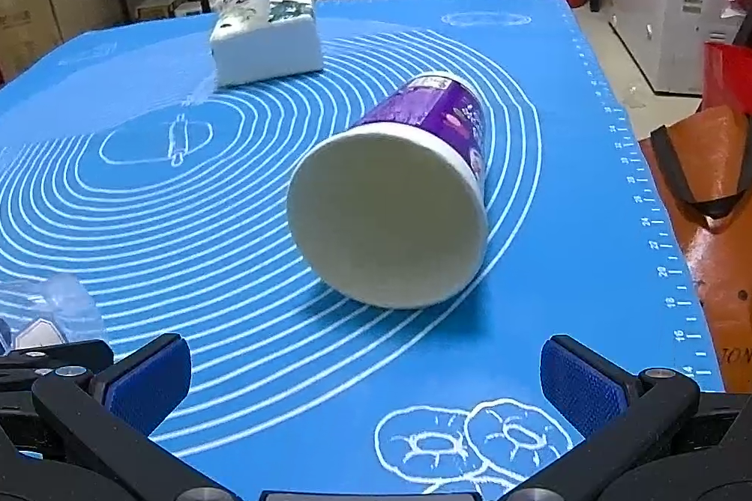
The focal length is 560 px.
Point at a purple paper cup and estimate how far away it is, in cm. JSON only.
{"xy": [385, 201], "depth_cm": 21.2}
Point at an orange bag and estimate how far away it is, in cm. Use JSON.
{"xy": [748, 238], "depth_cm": 51.7}
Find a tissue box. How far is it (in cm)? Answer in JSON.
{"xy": [273, 42], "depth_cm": 44.3}
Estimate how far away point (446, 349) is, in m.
0.219
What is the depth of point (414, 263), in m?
0.223
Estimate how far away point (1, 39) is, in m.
0.911
